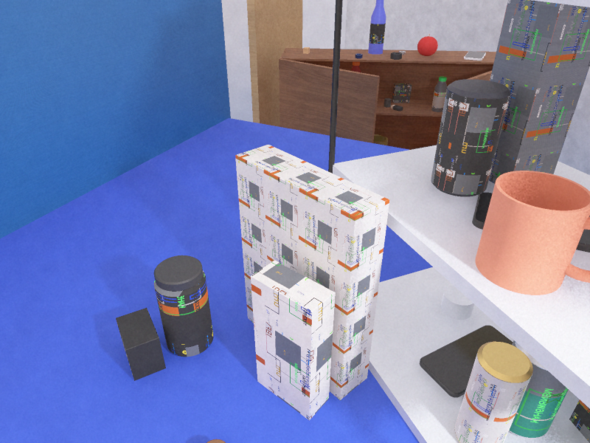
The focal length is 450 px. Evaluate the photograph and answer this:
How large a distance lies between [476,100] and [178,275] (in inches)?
16.29

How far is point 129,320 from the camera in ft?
2.052

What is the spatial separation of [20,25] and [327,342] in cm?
82.6

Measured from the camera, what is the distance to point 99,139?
1074 millimetres

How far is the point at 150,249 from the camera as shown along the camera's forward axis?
34.52 inches

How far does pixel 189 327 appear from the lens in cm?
61.4

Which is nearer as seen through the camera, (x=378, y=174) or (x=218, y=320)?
(x=378, y=174)

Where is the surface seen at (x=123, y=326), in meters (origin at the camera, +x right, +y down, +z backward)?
(-0.236, 0.145, -0.616)

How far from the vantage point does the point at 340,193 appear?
47.9 centimetres

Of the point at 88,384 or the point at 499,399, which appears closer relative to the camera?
the point at 499,399

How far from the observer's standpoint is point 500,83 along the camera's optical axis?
49.6 cm

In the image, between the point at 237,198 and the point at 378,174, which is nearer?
the point at 378,174

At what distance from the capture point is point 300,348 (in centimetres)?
50.7

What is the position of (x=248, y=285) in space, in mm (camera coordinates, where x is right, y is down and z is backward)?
(-71, 96, -672)

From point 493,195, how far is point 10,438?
2.001 ft

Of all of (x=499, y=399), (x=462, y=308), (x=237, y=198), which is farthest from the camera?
(x=237, y=198)

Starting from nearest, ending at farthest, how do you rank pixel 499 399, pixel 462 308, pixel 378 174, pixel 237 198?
pixel 499 399, pixel 378 174, pixel 462 308, pixel 237 198

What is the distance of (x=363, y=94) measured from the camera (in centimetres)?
159.0

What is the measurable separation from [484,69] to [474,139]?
65.48 inches

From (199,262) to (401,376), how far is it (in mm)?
314

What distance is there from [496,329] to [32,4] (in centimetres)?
100.9

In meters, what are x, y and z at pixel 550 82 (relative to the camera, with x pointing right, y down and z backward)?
(0.273, -0.148, -0.477)

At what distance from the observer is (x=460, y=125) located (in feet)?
1.594
